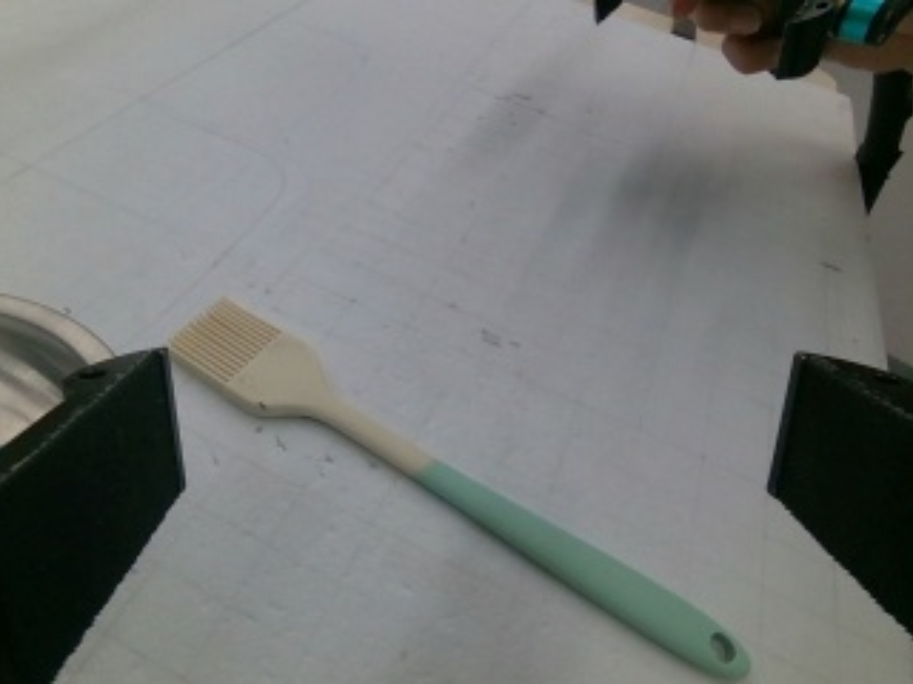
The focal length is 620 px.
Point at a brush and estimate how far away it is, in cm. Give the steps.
Pixel: (229, 349)
Endpoints: (189, 327), (734, 638)
Apparent span = sqrt((734 - 189)^2 + (638 - 327)^2) = 627 px
Real span: about 19.6 cm
Depth = focal length * real span / apparent span = 620 * 19.6 / 627 = 19.4 cm
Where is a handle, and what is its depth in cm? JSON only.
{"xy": [651, 608], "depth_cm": 17.7}
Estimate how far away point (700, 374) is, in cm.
24.9
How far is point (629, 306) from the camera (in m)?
0.270
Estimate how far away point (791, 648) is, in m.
0.182
